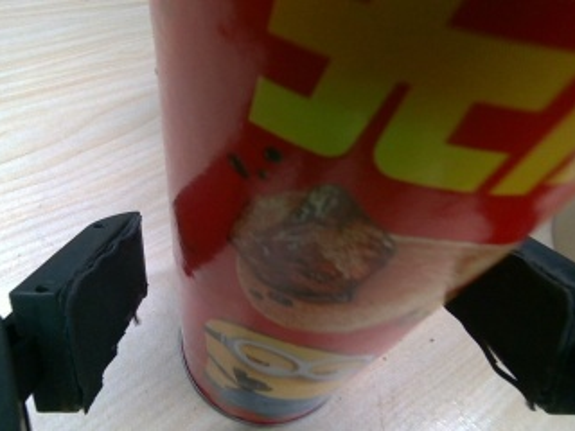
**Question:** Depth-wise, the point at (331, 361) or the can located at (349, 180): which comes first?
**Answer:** the can located at (349, 180)

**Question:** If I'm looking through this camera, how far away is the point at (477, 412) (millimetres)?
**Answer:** about 160 millimetres

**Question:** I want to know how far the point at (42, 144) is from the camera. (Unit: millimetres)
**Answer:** about 204 millimetres

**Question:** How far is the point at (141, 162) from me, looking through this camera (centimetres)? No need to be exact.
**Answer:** about 21 centimetres

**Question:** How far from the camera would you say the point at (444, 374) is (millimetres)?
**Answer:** about 168 millimetres

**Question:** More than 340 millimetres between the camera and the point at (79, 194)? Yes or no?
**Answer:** no

